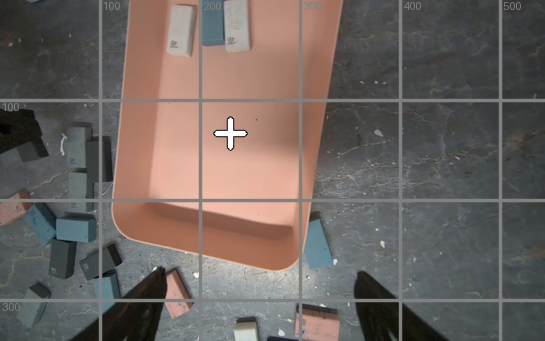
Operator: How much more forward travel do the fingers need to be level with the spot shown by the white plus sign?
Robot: About 142 millimeters
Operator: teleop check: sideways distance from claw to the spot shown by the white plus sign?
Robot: Left 38 millimeters
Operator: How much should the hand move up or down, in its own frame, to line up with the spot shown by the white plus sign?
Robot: Up 29 millimeters
